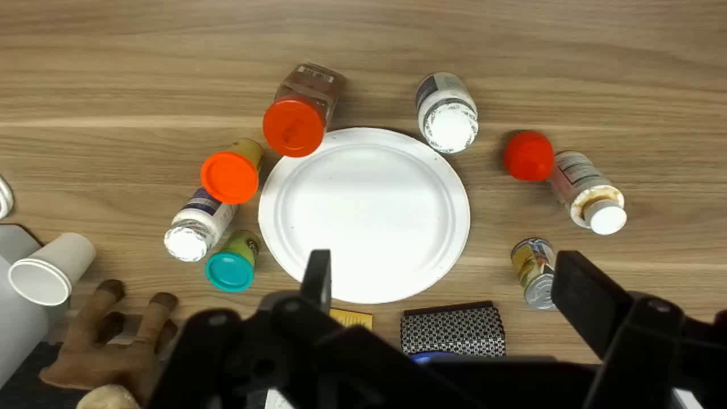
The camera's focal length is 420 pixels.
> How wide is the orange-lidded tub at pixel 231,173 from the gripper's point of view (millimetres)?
51mm
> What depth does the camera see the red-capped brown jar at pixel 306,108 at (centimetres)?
28.8cm
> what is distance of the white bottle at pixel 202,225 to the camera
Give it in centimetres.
38.6cm
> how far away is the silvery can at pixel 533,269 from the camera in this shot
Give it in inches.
16.4in
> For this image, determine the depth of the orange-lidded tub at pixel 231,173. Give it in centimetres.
37.8cm
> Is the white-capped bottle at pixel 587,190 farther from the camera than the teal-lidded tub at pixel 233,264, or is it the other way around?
the teal-lidded tub
